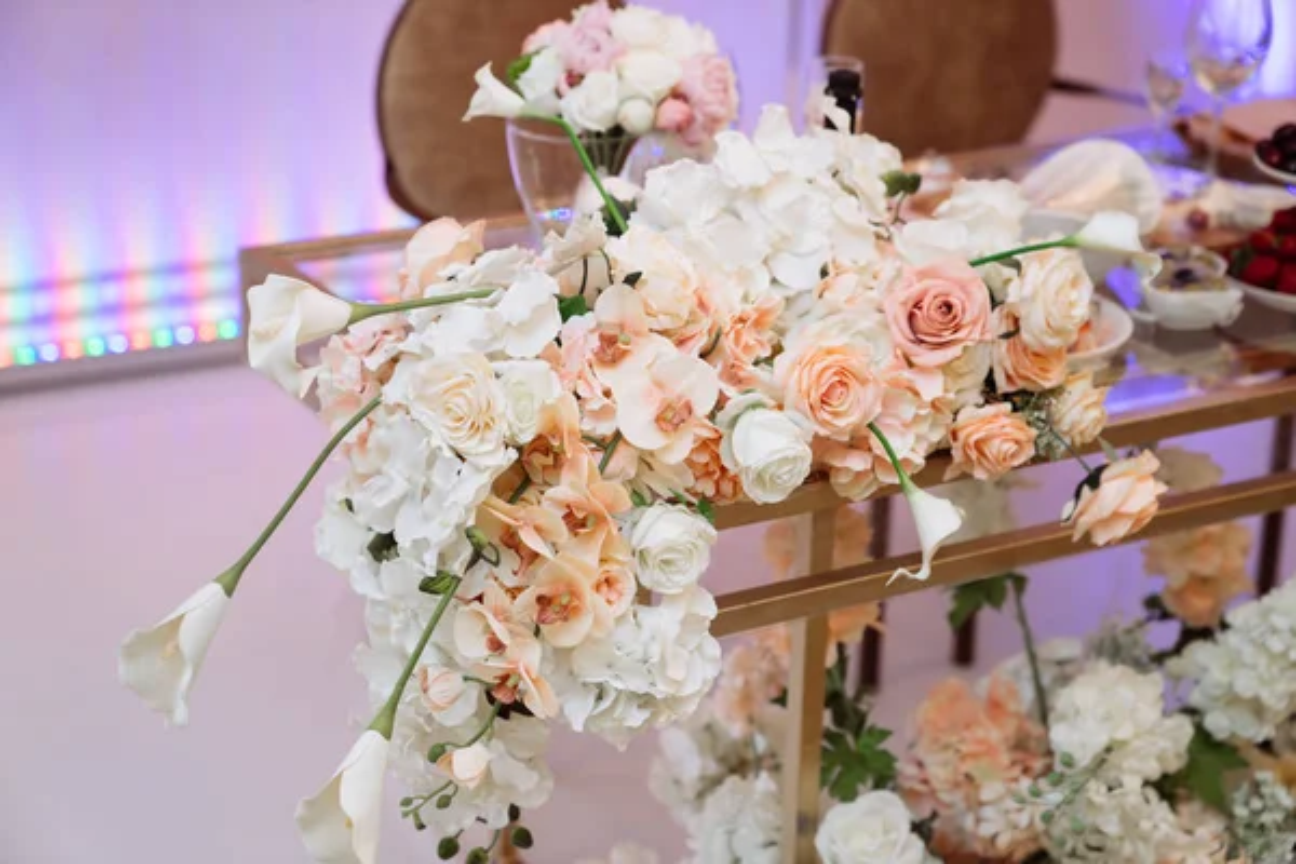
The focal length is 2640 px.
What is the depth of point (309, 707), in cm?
335.3
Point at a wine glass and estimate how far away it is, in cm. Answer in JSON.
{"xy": [1165, 93], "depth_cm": 316.6}
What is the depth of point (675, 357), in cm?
201.5
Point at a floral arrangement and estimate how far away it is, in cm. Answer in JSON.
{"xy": [640, 439], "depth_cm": 198.9}
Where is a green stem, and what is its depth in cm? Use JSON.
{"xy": [292, 500], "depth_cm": 192.7}
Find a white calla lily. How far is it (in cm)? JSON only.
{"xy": [171, 653], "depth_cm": 188.1}
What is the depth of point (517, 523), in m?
1.91
